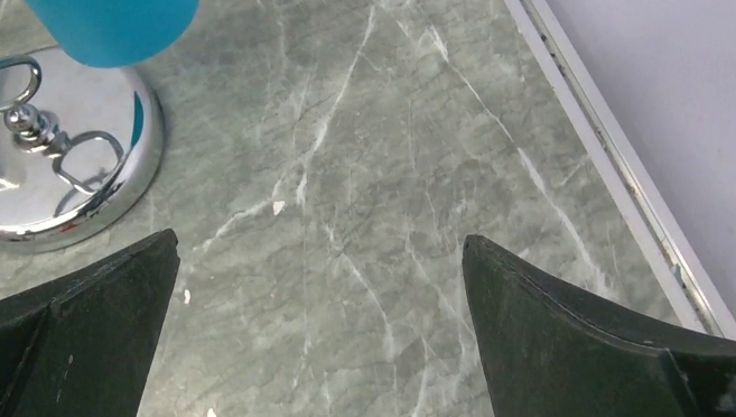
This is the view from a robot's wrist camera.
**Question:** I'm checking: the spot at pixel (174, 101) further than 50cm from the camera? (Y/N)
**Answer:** N

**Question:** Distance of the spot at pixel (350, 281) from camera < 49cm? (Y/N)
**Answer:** Y

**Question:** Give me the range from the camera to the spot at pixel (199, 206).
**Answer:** Approx. 29.8cm

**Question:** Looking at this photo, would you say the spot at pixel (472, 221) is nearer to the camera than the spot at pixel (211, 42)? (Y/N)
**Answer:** Y

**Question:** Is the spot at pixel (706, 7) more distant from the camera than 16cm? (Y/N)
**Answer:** Y

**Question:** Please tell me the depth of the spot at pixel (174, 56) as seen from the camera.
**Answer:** Approx. 33.7cm

